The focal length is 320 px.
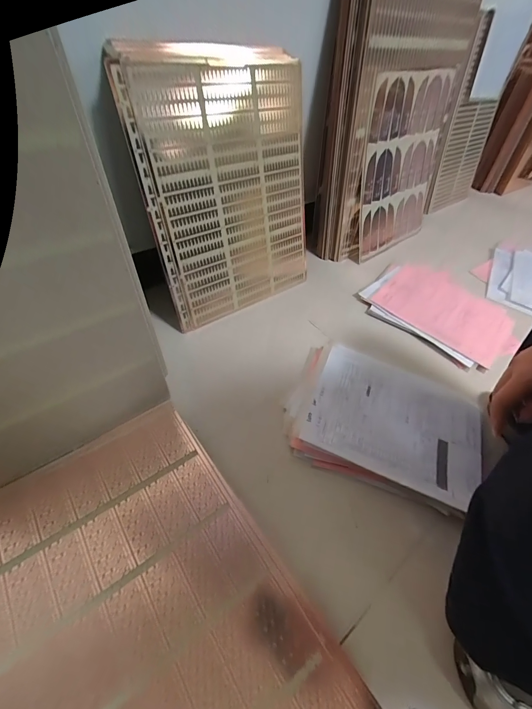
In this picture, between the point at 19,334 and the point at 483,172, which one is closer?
the point at 19,334

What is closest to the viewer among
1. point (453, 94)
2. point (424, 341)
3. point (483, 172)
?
point (424, 341)

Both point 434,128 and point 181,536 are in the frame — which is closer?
point 181,536

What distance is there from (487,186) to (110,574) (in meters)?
2.123

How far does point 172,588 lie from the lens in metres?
0.384

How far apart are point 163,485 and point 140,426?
0.356 feet

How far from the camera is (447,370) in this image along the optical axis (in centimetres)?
70.1

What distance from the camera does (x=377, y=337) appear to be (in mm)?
735

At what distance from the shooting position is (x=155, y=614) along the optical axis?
1.202 feet

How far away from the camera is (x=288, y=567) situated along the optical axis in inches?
16.40

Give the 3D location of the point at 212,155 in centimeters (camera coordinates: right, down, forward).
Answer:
(-9.2, -34.2, 54.8)

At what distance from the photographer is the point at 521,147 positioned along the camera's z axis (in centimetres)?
150.2

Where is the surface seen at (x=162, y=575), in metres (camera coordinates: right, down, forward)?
(-0.127, 0.271, 0.391)

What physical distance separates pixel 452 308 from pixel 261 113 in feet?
2.101

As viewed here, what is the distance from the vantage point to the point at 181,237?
0.574m

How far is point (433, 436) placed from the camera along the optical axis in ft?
1.843

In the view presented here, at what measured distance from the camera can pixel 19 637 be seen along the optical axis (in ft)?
1.140

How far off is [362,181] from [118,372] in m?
0.746

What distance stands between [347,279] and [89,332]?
68.1 centimetres

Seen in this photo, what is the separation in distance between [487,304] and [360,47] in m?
0.659

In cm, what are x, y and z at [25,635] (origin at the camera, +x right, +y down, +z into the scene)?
(-26.4, 30.9, 35.0)

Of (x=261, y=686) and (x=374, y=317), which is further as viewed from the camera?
(x=374, y=317)

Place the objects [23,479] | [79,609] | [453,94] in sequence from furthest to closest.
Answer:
[453,94] > [23,479] > [79,609]
